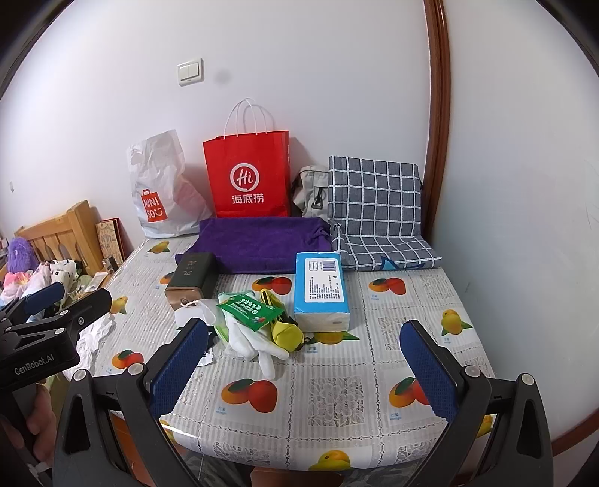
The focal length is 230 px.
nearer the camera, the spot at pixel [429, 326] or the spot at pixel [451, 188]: the spot at pixel [429, 326]
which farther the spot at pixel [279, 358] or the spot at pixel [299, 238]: the spot at pixel [299, 238]
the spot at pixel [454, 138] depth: 21.4 in
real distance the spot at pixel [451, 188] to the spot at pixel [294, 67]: 24.4 in
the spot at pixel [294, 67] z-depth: 20.7 in
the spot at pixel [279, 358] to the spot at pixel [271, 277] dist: 8.0 in
